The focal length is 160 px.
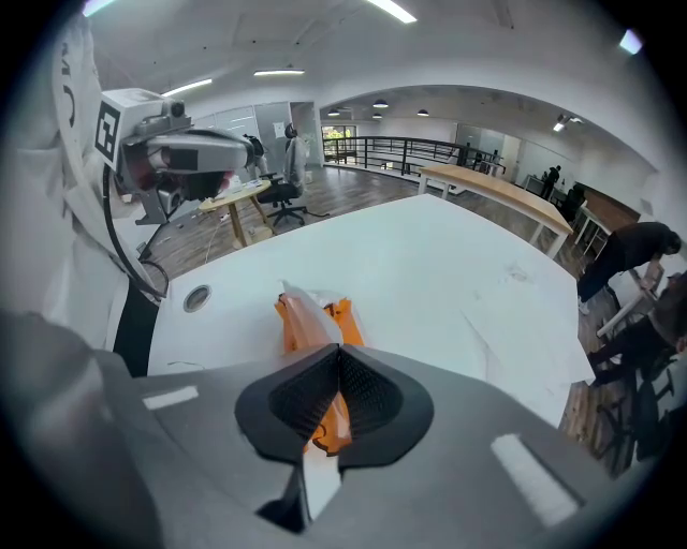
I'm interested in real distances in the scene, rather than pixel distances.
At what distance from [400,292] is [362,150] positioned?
4.73 metres

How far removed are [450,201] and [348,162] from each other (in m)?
3.55

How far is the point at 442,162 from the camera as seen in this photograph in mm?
3142

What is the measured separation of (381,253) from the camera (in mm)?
305

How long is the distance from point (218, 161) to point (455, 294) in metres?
0.34

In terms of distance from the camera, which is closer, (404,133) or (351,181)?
(351,181)

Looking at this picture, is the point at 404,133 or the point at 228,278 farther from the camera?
the point at 404,133

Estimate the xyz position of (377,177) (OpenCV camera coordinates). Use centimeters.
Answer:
(85.2, -211.3, 351.6)

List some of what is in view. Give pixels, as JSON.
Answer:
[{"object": "tissue", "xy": [303, 310]}]

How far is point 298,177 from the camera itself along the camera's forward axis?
65.62 inches

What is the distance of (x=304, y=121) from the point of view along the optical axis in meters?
3.83

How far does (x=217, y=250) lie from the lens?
1749 mm

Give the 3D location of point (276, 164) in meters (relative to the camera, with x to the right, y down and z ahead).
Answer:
(-1.817, -2.863, 3.939)

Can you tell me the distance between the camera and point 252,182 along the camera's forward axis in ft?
3.83

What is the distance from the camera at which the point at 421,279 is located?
248 millimetres

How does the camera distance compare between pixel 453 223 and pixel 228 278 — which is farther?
pixel 453 223

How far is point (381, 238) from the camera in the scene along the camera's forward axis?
34.2cm

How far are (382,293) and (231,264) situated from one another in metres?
0.30
